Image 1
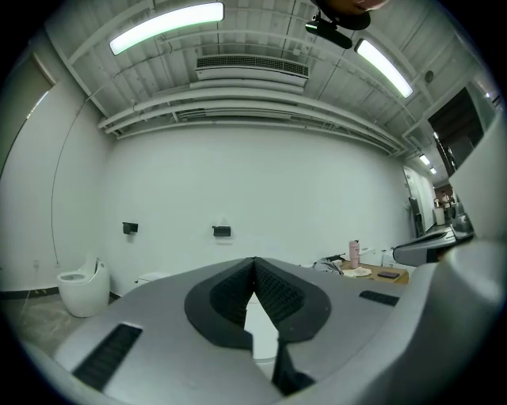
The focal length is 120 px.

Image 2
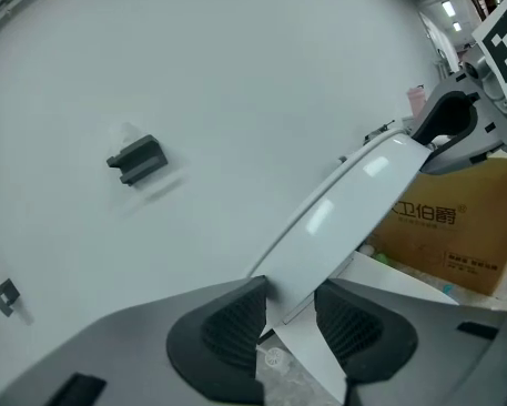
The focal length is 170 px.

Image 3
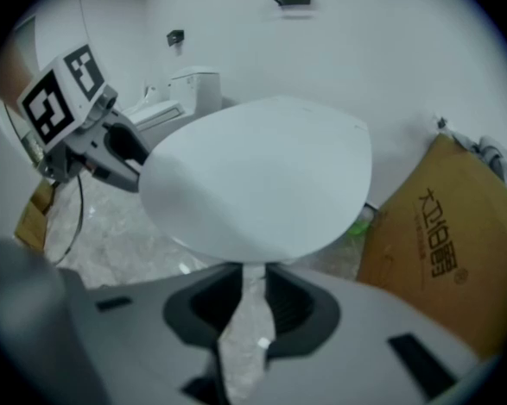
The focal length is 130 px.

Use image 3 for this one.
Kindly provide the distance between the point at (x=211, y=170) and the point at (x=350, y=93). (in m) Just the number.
0.74
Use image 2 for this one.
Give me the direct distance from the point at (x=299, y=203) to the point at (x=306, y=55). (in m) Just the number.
0.80
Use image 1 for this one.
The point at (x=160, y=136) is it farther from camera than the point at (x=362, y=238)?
Yep
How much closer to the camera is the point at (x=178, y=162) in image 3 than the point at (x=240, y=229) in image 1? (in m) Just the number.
1.06
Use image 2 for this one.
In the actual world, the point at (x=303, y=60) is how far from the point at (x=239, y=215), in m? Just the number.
0.84
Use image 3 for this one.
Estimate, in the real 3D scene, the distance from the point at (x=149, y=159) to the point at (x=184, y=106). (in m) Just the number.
0.82
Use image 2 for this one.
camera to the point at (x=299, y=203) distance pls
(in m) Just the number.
0.79
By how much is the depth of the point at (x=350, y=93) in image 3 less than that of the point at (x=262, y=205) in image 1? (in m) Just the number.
0.90
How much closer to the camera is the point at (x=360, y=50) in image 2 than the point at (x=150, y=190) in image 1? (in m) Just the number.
0.48
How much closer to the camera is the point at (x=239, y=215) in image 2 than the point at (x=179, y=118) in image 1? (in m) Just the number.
0.77
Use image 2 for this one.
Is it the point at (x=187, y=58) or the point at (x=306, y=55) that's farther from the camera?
point at (x=306, y=55)
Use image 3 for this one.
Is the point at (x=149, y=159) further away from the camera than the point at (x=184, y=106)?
Nope
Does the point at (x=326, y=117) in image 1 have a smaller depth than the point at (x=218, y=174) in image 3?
Nope
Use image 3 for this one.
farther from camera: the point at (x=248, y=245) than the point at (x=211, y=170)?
Nope
